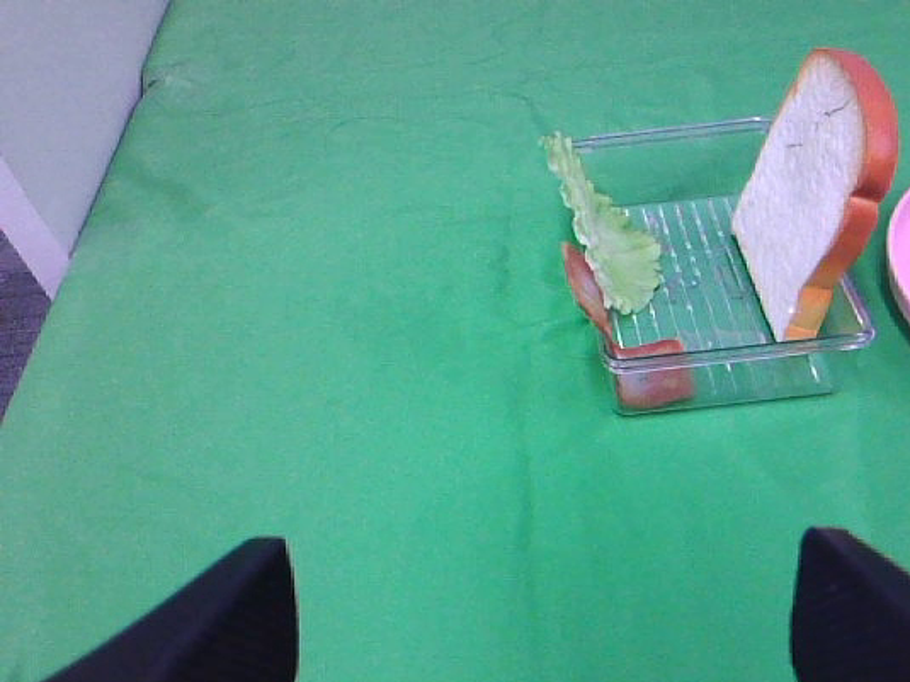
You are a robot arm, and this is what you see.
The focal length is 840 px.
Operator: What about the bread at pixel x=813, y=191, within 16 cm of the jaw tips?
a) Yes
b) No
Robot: b
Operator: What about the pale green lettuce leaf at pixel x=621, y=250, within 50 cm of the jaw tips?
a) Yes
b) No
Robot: a
